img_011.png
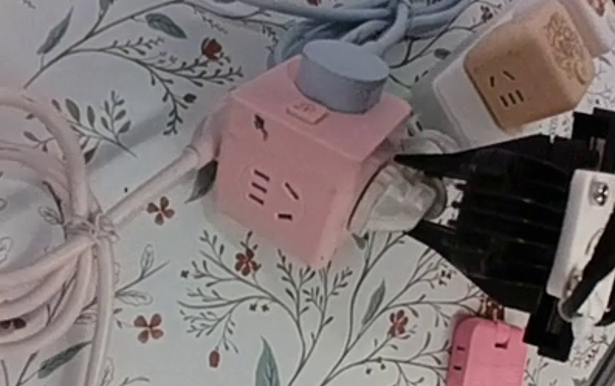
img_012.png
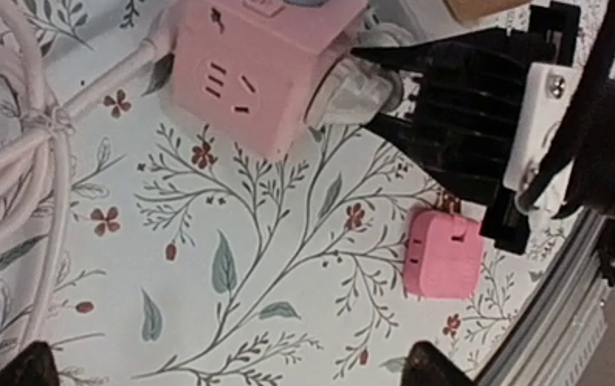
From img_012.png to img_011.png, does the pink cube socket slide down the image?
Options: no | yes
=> yes
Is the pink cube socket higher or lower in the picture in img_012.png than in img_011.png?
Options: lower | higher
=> higher
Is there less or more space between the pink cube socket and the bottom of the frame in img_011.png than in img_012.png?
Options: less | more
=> less
